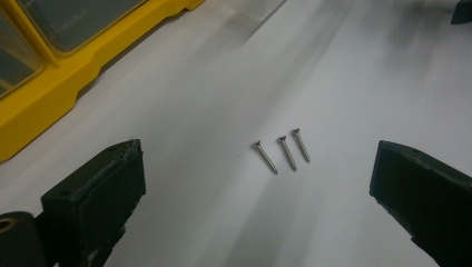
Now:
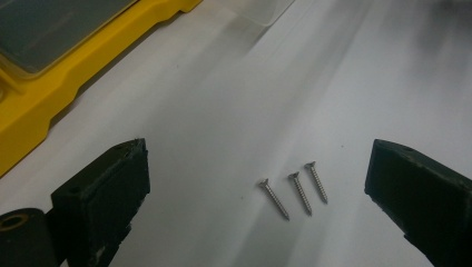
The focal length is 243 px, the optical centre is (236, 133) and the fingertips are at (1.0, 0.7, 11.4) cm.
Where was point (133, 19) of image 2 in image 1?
[146, 12]
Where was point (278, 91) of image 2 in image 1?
[270, 75]
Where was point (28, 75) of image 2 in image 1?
[63, 52]
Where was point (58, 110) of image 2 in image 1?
[85, 84]
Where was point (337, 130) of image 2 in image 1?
[320, 106]
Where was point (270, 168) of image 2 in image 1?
[262, 133]
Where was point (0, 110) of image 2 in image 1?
[40, 80]
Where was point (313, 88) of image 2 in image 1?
[300, 72]
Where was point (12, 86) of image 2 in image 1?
[52, 60]
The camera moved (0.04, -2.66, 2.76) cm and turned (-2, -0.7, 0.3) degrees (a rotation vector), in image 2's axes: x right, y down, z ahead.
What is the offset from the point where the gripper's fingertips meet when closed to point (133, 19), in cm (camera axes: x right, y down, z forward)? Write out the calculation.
In image 1: (146, 12)
Lens distortion: small
With the camera's turn undone = (146, 12) rotated by (2, 0.7, -0.3) degrees = (147, 2)
Shift in y = 2 - 19 = -17 px
Pixels from centre = 2 - 133 = -131 px
Depth = (focal length * move down - pixels from centre * move ahead) / shift = (243 * (-2.66) - (-131) * 2.76) / (-17) = (-646.38 - (-361.56)) / (-17) = -284.82 / (-17) = 16.8 cm
Right of the camera: about -7.2 cm
Down from the camera: about -8.0 cm
Offset = (right, down, depth) - fingertips = (-7.2, -8.0, 16.8) - (1.0, 0.7, 11.4) = (-8.2, -8.7, 5.4) cm
Would the fingertips close on that exact spot? no
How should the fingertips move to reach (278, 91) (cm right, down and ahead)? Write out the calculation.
In image 1: (270, 75)
Lens distortion: small
With the camera's turn undone = (270, 75) rotated by (2, 0.7, -0.3) degrees = (273, 66)
Shift in y = 66 - 91 = -25 px
Pixels from centre = 66 - 133 = -67 px
Depth = (focal length * move down - pixels from centre * move ahead) / shift = (243 * (-2.66) - (-67) * 2.76) / (-25) = (-646.38 - (-184.92)) / (-25) = -461.46 / (-25) = 18.5 cm
Right of the camera = (x - centre x) * depth / focal length = (278 - 236) * 18.5 / 243 = 3.2 cm
Down from the camera = (y - centre y) * depth / focal length = (91 - 133) * 18.5 / 243 = -3.2 cm
Offset = (right, down, depth) - fingertips = (3.2, -3.2, 18.5) - (1.0, 0.7, 11.4) = (2.2, -3.9, 7.1) cm
Would the fingertips close on that exact spot? no
